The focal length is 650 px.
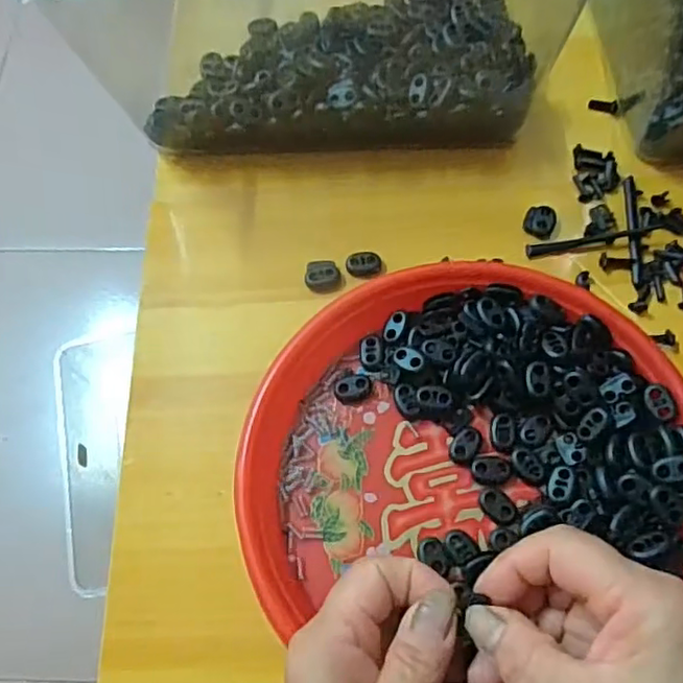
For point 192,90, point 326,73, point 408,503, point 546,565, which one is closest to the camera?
point 546,565

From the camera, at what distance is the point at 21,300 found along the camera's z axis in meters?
1.079

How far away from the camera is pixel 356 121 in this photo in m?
0.408

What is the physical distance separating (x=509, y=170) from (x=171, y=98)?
0.783ft

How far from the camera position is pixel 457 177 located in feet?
1.424

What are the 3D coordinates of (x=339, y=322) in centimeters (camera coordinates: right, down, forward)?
(-0.1, -1.1, 36.8)

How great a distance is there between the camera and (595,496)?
12.71 inches

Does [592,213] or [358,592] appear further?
[592,213]

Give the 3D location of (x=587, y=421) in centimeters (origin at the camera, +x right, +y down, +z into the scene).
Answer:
(13.0, 4.2, 33.7)

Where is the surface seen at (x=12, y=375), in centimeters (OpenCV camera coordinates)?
(-52.9, 5.5, 105.8)

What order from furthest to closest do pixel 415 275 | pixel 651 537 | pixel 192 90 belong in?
pixel 192 90 > pixel 415 275 > pixel 651 537

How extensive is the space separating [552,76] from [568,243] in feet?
0.438

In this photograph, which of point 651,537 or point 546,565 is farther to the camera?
point 651,537

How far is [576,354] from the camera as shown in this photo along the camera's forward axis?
34.5 cm

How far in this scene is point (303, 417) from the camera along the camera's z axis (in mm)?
365

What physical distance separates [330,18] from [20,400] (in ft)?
2.775

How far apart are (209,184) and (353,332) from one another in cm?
14.9

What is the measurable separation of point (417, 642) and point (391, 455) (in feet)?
0.420

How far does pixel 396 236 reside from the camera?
1.410 feet

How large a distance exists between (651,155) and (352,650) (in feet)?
1.134

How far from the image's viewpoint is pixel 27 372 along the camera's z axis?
107.3 centimetres

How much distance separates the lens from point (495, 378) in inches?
13.69

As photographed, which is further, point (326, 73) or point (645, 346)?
point (326, 73)
